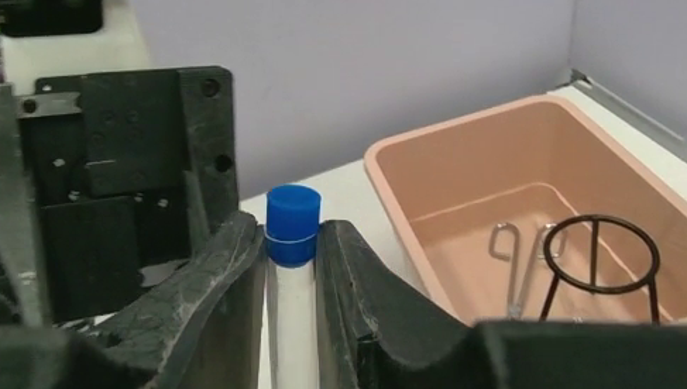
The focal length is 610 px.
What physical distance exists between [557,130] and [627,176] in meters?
0.104

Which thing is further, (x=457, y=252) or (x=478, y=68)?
(x=478, y=68)

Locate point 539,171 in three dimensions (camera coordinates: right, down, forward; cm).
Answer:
(20.8, -2.6, 66.5)

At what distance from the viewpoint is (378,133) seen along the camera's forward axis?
859 mm

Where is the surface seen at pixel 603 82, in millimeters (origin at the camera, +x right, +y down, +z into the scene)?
(361, -158, 866)

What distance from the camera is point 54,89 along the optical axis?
0.231 m

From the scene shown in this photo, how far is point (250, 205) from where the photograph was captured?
0.805 meters

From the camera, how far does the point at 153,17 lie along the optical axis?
25.72 inches

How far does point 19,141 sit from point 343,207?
561 mm

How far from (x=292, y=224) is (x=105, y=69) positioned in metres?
0.150

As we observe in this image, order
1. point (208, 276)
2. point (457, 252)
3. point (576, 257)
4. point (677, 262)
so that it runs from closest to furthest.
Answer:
point (208, 276) → point (677, 262) → point (576, 257) → point (457, 252)

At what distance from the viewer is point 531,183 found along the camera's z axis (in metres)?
0.675

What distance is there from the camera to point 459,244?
0.677m

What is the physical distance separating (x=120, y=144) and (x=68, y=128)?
0.021m

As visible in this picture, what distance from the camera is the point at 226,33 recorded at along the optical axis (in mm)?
695

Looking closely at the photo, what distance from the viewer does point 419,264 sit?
484 millimetres

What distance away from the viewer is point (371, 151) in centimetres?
60.0

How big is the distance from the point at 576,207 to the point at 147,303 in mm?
606

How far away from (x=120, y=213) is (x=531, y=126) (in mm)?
486

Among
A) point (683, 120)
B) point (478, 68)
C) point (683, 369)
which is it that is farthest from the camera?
point (478, 68)

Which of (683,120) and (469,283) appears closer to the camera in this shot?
(469,283)

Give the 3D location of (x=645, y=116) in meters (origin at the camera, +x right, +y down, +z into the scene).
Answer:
(0.389, -0.102, 0.807)
